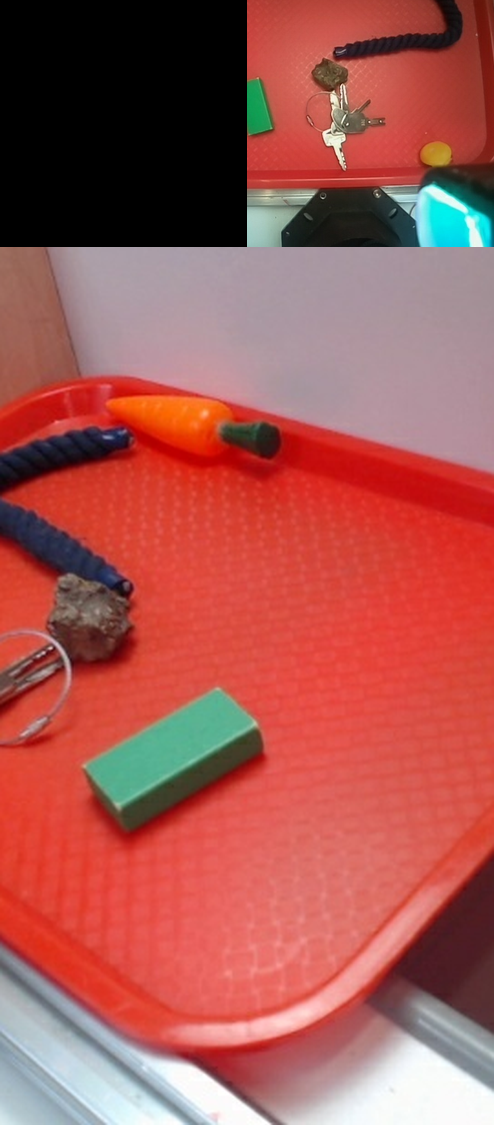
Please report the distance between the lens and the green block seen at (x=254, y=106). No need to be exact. approx. 279 millimeters
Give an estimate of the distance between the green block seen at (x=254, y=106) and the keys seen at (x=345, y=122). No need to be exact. approx. 110 millimeters
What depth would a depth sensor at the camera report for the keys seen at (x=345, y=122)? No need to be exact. approx. 300 millimeters
